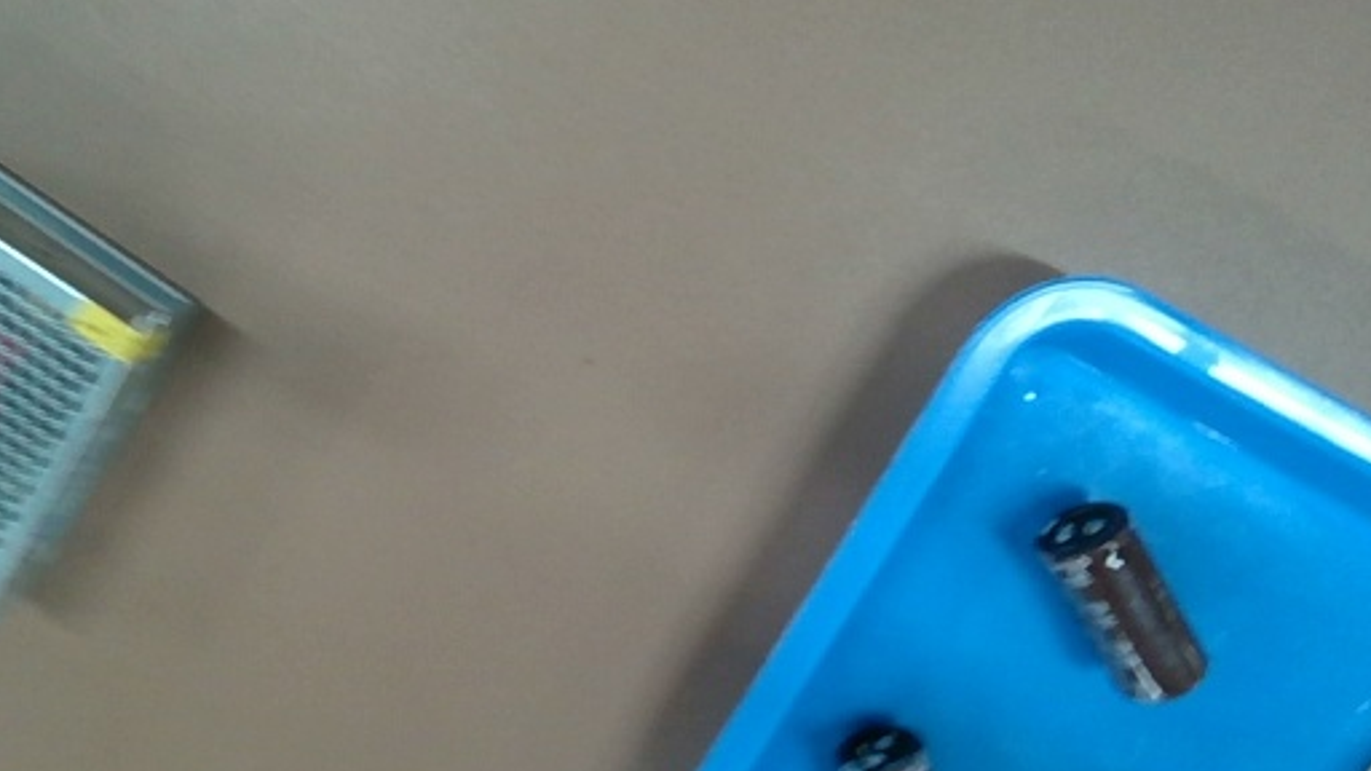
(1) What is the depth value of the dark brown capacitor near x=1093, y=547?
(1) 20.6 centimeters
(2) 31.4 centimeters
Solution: 2
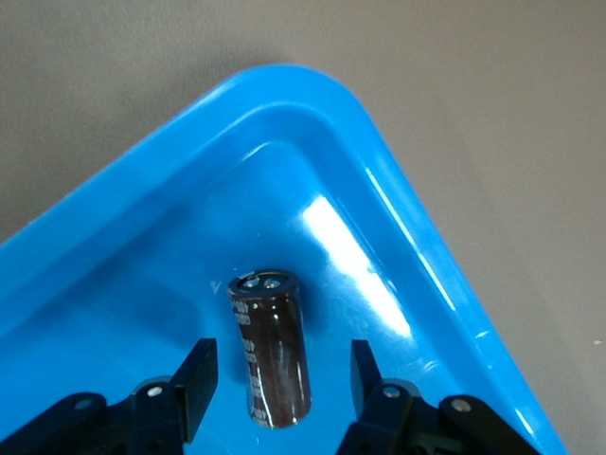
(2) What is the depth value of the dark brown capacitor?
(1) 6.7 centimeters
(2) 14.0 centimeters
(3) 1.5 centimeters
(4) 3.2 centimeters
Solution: 2
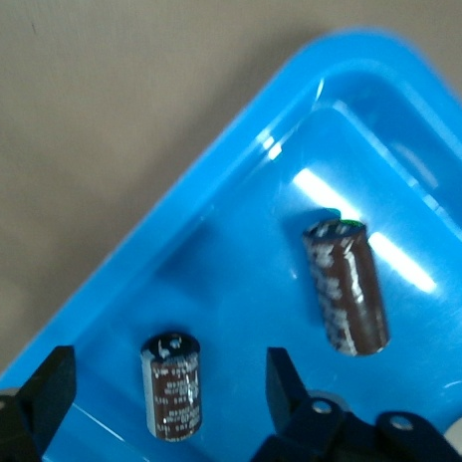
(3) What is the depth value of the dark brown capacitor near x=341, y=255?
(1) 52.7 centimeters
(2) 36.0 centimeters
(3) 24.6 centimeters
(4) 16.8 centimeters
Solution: 4
